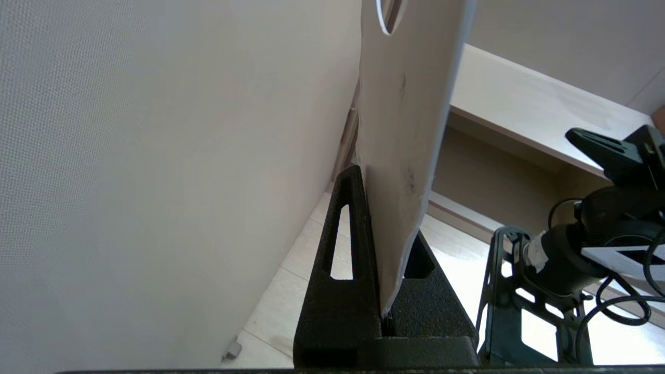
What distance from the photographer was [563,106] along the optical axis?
1.094 metres

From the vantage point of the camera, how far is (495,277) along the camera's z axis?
1.580 ft

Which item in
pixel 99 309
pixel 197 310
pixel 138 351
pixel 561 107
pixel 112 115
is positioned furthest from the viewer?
pixel 561 107

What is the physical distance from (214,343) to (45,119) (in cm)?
58.7

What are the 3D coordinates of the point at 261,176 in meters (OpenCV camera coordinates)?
(-0.112, -0.021, 0.519)

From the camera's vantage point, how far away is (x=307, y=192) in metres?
0.886

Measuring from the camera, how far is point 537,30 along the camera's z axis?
3.750ft

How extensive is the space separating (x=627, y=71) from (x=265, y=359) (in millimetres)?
1426

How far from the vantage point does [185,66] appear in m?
0.259

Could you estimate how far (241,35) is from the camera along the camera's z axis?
31.0 cm

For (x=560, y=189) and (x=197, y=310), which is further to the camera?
(x=560, y=189)

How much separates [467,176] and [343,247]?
610mm

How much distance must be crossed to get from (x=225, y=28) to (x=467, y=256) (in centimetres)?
105.6

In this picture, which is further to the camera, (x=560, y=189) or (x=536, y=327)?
(x=560, y=189)

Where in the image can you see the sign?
(404, 130)

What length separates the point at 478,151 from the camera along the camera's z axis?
4.667 feet

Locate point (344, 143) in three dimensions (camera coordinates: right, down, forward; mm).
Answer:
(31, -147, 1056)

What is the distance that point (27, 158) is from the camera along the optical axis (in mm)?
174
